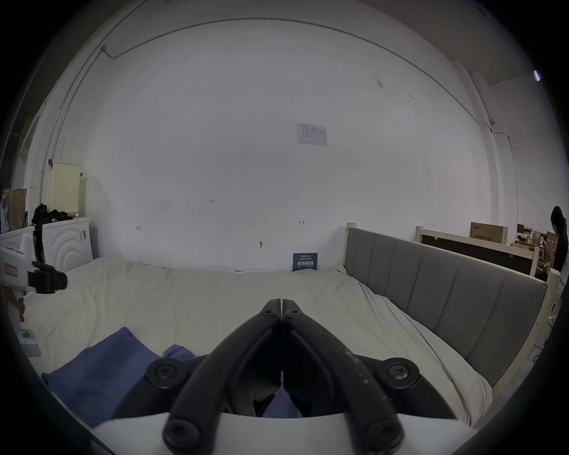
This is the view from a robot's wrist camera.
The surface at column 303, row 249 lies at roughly 1.160 m from the camera.
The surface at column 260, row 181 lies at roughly 1.076 m from the camera.
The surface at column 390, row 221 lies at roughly 1.238 m from the camera.
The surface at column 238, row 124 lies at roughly 1.008 m from the camera.
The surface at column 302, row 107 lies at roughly 1.049 m from the camera.
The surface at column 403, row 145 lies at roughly 1.179 m from the camera.
